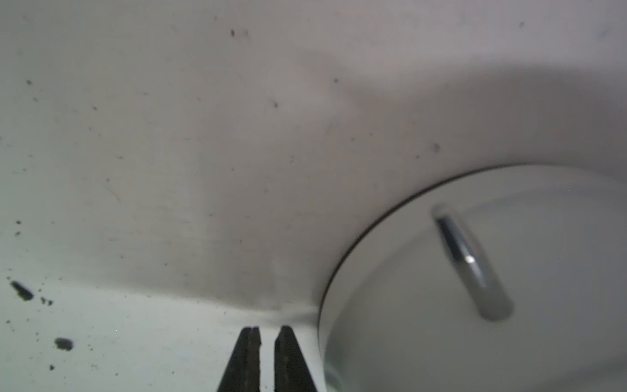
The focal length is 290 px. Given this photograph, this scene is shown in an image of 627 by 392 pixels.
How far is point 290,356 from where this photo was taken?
8.1 cm

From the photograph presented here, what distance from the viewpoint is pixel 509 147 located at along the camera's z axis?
0.298 feet

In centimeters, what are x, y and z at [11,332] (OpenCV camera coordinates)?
(-12.0, 5.1, 10.1)

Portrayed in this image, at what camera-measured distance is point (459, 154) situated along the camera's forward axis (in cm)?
9.0

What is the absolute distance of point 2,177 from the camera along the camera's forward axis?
3.03 inches

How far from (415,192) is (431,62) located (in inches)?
1.37

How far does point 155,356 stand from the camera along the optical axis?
0.113m

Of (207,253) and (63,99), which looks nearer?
(63,99)

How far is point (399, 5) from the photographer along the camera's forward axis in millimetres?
72

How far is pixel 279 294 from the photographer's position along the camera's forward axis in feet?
0.347

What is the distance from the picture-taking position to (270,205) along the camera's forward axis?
0.299 ft

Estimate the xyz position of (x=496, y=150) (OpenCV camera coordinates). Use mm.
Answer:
(51, -12, 91)

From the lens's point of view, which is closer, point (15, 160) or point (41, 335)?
point (15, 160)

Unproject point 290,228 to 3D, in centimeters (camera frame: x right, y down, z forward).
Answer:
(-0.8, 1.0, 9.5)

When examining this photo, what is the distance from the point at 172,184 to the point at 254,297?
48 millimetres

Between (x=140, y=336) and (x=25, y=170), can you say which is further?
(x=140, y=336)

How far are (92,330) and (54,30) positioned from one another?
3.96 inches

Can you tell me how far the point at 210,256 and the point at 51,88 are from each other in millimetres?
66

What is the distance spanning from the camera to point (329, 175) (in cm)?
8.9

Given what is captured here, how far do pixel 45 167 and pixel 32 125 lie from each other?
0.012 m
